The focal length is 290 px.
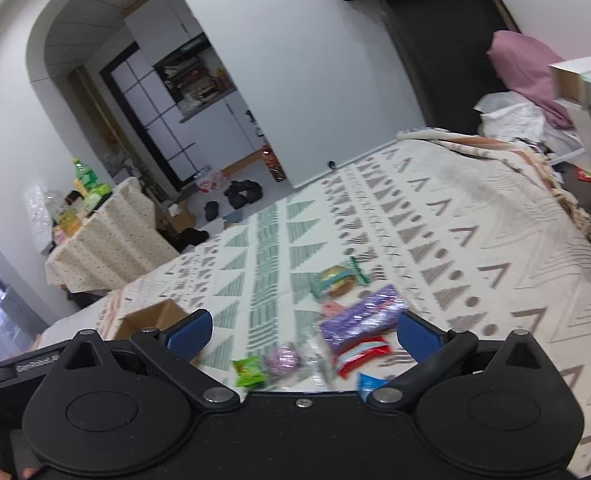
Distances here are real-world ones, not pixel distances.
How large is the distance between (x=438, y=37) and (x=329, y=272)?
61.0 centimetres

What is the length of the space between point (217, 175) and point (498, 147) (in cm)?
253.8

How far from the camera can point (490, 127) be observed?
1.535 ft

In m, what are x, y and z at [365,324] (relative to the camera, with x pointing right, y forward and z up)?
(0.080, 0.311, -0.095)

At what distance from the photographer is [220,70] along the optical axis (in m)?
2.652

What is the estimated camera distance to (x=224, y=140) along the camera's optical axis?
8.761 ft

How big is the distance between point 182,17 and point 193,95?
34.86 inches

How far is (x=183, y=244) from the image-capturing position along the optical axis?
68.42 inches

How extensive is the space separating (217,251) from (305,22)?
49.91 inches

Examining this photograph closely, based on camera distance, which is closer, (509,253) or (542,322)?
(542,322)

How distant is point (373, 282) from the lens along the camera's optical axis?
389 mm

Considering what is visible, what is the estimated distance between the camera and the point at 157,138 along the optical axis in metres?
3.014

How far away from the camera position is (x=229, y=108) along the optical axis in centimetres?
248.9

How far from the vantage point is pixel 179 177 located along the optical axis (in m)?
3.343

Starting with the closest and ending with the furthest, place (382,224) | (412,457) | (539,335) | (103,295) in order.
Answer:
(412,457), (539,335), (382,224), (103,295)

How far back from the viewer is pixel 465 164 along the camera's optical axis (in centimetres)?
42.1

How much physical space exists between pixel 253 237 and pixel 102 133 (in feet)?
10.671

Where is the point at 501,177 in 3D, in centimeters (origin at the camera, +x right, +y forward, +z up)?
(30.6, 34.2, 9.5)

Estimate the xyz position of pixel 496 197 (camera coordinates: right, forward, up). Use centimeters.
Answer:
(28.6, 33.6, 6.2)

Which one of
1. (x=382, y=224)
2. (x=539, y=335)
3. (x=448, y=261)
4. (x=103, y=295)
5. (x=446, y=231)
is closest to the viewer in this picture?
(x=539, y=335)

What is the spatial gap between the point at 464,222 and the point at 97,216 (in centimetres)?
109.1

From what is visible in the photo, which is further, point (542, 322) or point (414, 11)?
point (414, 11)
